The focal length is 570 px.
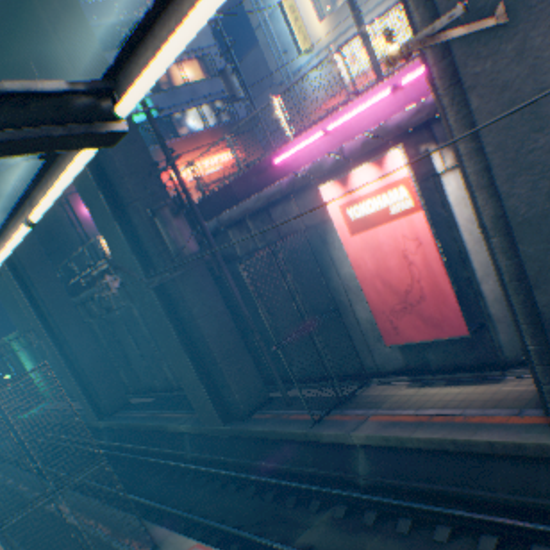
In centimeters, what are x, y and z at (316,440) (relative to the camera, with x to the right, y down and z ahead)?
(116, 458, 1508)

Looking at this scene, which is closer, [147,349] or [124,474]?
[124,474]

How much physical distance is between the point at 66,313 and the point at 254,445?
52.2 ft

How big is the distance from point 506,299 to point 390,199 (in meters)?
3.75

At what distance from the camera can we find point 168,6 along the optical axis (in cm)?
324

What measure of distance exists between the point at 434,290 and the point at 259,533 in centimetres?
722

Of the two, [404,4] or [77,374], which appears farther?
[77,374]

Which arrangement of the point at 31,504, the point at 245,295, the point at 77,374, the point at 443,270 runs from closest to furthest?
1. the point at 31,504
2. the point at 443,270
3. the point at 245,295
4. the point at 77,374

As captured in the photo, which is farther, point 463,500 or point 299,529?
point 299,529

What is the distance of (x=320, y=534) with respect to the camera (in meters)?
12.1

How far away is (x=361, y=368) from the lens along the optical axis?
1659cm

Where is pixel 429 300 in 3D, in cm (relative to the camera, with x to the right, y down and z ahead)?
(358, 69, 1322)

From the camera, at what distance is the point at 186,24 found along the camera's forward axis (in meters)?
3.10

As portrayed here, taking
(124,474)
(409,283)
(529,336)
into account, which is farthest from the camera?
(124,474)

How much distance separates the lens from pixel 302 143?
50.9ft

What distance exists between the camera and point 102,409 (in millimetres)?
30067

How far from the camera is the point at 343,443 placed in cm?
1435

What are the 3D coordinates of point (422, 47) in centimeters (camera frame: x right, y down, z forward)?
(165, -243, 693)

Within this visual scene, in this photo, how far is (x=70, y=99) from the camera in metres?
3.79

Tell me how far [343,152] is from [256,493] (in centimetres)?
945

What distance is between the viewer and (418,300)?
13459 millimetres

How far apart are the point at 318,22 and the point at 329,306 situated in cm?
1902

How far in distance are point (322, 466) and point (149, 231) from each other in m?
8.95
